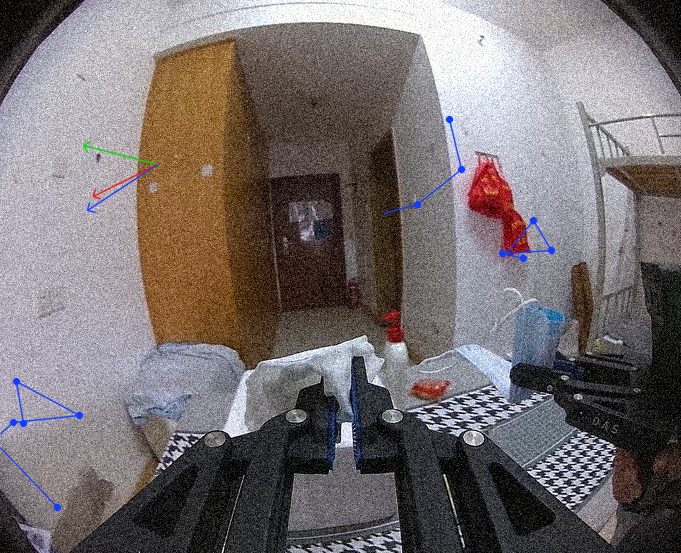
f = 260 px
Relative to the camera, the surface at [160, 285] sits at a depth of 1.27 m.
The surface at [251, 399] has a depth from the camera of 0.11 m.
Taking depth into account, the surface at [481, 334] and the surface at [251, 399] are 1.72 m apart.
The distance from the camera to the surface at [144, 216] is 1.20 m.
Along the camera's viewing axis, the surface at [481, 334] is 1.51 m out.
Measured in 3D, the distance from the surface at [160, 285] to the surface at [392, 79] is 2.41 m.
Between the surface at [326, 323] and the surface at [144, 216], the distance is 2.50 m.
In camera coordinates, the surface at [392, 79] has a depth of 1.83 m.
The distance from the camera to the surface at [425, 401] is 0.47 m.
